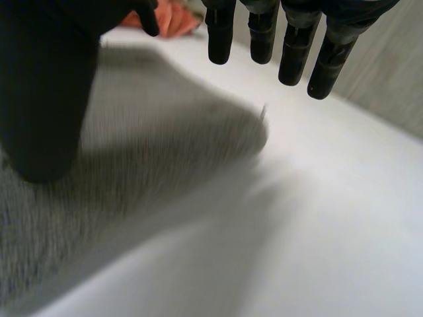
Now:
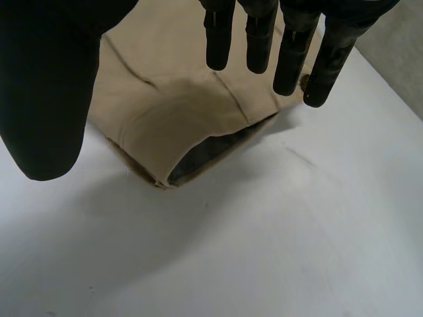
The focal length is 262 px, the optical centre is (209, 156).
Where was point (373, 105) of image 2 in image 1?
out of view
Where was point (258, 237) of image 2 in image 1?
out of view
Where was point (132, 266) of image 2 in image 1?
out of view
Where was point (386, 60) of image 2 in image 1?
[407, 99]
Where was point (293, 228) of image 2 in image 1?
out of view
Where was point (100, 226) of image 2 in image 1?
out of view
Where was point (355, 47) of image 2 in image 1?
[361, 94]
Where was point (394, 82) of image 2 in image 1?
out of view
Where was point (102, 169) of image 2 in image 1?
out of view
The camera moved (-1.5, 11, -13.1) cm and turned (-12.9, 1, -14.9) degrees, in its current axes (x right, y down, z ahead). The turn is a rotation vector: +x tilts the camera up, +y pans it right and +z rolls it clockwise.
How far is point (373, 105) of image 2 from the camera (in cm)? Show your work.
Match in image 1: out of view, so can't triangulate
Estimated depth ≈ 47.3 cm
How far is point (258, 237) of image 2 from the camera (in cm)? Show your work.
Match in image 1: out of view, so can't triangulate
Estimated depth ≈ 19.4 cm
